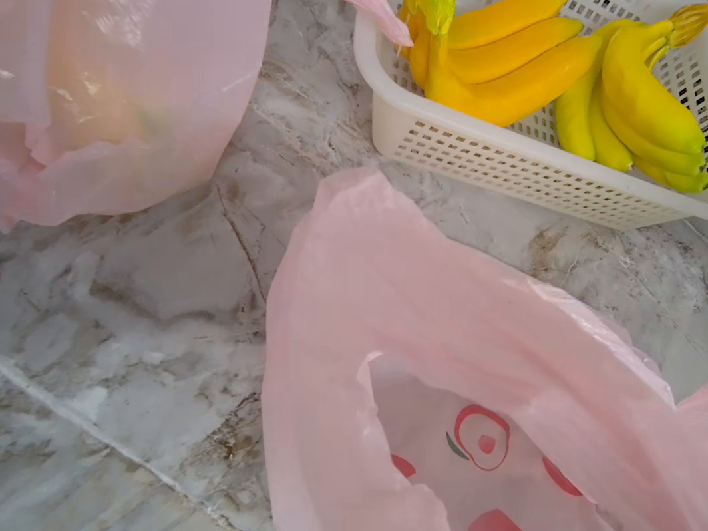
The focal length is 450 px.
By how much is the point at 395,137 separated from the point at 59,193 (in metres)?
0.202

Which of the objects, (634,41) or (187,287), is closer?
(187,287)

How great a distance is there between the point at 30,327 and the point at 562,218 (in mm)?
413

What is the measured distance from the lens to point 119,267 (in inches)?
12.22

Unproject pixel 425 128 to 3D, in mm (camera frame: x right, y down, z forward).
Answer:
(52, -88, 316)

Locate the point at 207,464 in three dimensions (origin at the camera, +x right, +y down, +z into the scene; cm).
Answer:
(-8.5, 11.3, 28.1)

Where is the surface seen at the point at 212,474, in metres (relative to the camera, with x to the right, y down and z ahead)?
(-0.082, 0.118, 0.280)

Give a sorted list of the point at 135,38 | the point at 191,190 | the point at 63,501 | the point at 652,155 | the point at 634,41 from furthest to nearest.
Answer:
the point at 634,41 > the point at 652,155 > the point at 191,190 > the point at 63,501 > the point at 135,38

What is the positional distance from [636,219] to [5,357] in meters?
0.478

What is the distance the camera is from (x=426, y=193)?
15.28 inches

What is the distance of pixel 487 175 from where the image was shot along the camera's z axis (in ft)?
1.231

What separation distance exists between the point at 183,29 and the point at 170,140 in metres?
0.056

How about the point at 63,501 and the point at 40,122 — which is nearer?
the point at 40,122

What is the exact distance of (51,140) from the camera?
0.814ft

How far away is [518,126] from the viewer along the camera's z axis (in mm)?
438

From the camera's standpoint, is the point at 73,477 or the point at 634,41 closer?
the point at 73,477

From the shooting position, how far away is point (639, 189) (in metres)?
0.311

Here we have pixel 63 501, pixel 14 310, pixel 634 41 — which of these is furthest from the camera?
pixel 634 41

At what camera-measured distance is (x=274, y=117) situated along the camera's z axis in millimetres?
374

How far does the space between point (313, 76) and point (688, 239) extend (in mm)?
431

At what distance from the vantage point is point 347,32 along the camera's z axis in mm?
423

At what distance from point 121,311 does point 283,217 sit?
0.115m

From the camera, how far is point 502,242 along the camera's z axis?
0.391 m
